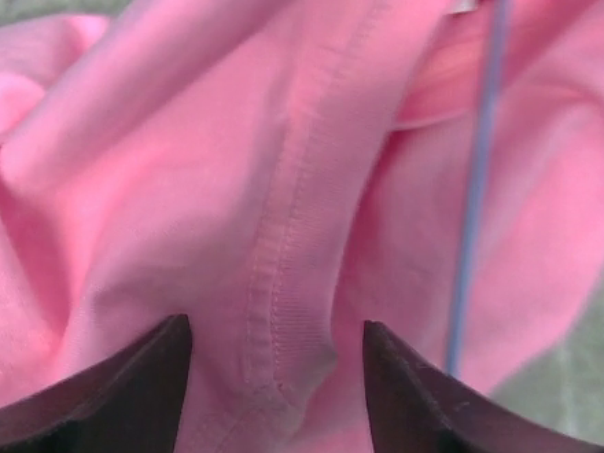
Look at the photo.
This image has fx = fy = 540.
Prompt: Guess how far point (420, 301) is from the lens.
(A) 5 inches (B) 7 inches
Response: (B) 7 inches

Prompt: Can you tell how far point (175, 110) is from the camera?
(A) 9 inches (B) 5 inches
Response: (B) 5 inches

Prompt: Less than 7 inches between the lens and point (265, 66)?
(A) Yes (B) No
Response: (A) Yes

